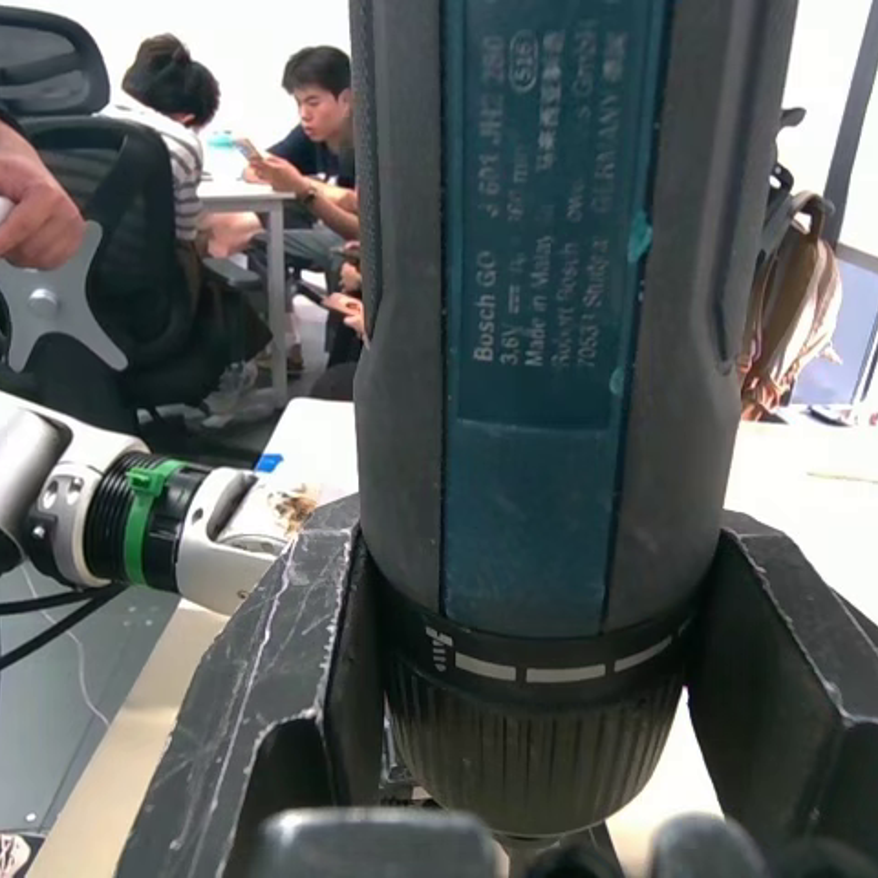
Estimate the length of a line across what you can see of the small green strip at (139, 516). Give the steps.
True size ≈ 4.1 cm
Opposite edges: (124, 565), (156, 466)
Size in the image = sqrt((156 - 124)^2 + (565 - 466)^2) = 104 px
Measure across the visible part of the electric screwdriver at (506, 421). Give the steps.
True size ≈ 3.6 cm
Opposite edges: (357, 421), (738, 421)
Size in the image = 738 - 357 = 381 px
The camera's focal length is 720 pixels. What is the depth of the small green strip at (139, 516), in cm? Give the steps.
Depth = focal length * true size / size in the image = 720 * 4.1 / 104 = 28.4 cm
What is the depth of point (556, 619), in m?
0.067
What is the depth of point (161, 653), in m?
0.346
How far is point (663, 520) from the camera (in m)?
0.065
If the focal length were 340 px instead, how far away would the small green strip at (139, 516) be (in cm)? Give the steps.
Depth = focal length * true size / size in the image = 340 * 4.1 / 104 = 13.4 cm
